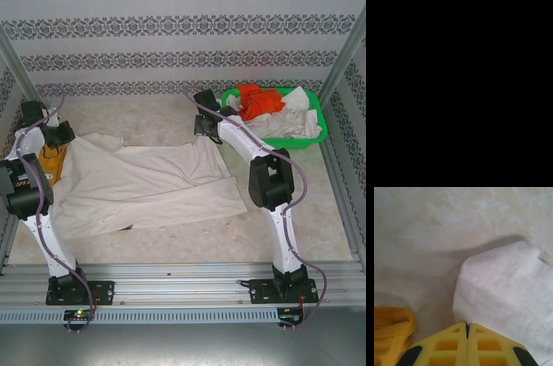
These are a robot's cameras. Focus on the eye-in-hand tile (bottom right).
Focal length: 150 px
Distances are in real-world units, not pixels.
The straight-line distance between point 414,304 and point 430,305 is 13 mm.
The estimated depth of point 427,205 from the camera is 137 mm.
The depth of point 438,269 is 138 mm.
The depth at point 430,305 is 134 mm.
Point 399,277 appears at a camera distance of 126 mm.
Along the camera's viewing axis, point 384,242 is 123 mm out.
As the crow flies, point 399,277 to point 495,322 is 94 mm.
